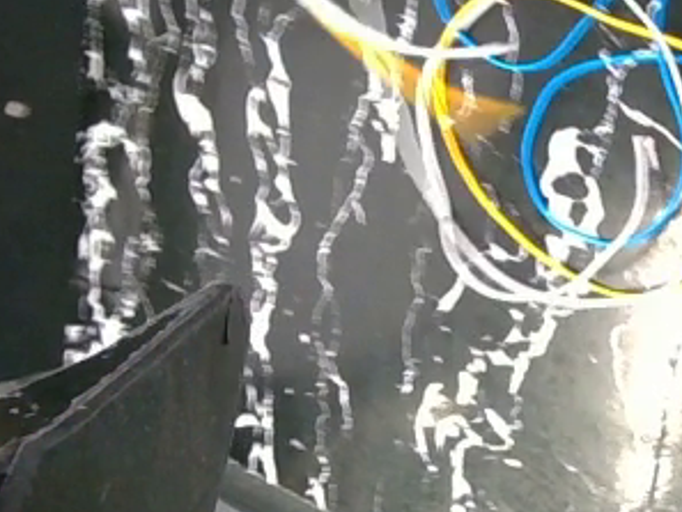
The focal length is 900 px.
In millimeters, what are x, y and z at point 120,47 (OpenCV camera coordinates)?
(-117, -113, 501)

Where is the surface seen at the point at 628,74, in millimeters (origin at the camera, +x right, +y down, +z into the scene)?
(102, -65, 307)

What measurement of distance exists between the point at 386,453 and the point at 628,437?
12.2 centimetres

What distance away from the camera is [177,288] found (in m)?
0.498

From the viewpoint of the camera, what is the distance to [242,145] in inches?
17.63

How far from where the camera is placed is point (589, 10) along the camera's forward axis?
313mm

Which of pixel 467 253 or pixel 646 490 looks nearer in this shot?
pixel 646 490

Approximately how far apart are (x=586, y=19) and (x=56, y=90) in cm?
28.7

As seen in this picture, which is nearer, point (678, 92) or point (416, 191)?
point (678, 92)

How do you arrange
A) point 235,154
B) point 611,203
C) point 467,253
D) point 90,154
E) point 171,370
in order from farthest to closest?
point 90,154
point 235,154
point 467,253
point 611,203
point 171,370

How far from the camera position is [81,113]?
0.498 m

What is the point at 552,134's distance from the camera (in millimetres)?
332

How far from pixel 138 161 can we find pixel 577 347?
27.2 centimetres

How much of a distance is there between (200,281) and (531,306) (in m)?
0.198

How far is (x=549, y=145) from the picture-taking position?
33.3 centimetres

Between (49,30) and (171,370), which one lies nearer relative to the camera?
(171,370)

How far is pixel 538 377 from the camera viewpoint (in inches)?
13.87

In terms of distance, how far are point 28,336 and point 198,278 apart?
103 mm

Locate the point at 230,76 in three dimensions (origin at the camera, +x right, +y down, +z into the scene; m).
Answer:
(-0.053, -0.088, 0.447)

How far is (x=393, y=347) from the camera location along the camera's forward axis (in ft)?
1.317

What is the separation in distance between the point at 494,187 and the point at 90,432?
27.3 centimetres

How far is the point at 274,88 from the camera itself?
1.402 ft

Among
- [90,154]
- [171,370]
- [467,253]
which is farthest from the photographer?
[90,154]
